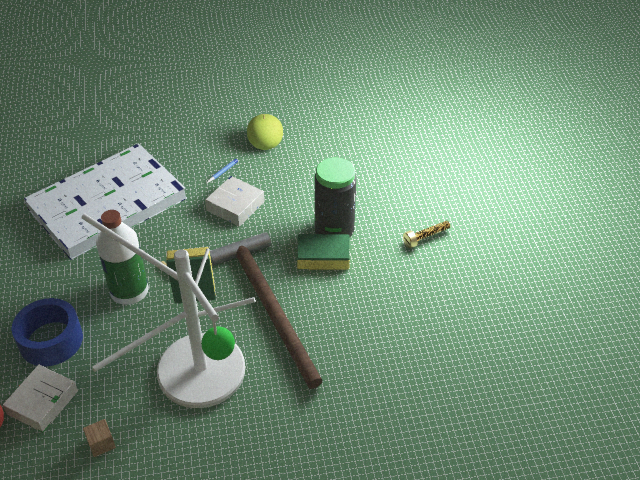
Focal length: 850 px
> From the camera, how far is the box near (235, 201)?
Around 1.58 metres.
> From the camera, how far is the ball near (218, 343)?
Around 1.07 metres.
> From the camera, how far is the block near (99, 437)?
Around 1.23 metres.
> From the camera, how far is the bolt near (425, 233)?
Around 1.53 metres.
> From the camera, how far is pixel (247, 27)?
Around 2.03 metres.
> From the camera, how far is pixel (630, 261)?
Around 1.51 metres.
